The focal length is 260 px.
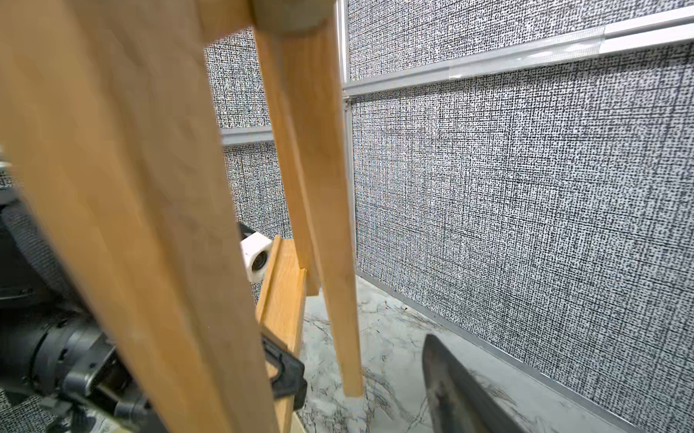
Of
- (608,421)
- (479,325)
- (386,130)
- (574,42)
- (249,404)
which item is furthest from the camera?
(386,130)

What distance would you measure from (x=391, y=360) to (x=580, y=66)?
52.5 cm

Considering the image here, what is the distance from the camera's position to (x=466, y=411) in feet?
0.222

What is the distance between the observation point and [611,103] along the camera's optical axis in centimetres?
34.3

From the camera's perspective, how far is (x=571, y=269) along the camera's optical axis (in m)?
0.411

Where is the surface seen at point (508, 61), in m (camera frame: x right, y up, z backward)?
(0.242, 0.218, -0.389)

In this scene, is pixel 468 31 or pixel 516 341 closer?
pixel 468 31

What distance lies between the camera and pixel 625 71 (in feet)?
1.082

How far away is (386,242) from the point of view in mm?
697

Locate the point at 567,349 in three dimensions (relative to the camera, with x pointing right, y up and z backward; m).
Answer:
(0.347, -0.194, -0.433)

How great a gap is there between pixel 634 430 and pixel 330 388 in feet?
1.409

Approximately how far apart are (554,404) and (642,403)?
0.098 m

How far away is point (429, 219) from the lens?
0.584 metres

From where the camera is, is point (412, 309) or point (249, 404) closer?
point (249, 404)

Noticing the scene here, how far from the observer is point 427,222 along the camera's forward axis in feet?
1.936

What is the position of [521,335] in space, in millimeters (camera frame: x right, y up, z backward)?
(309, -196, -483)

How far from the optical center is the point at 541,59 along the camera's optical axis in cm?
35.7

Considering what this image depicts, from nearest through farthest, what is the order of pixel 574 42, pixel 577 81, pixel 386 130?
1. pixel 574 42
2. pixel 577 81
3. pixel 386 130

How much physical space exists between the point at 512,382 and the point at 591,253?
0.230 m

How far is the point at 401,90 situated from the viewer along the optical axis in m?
0.562

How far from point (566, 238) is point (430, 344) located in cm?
43.6

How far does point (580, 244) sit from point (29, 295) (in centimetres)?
58.4

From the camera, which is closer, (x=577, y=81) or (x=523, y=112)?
(x=577, y=81)
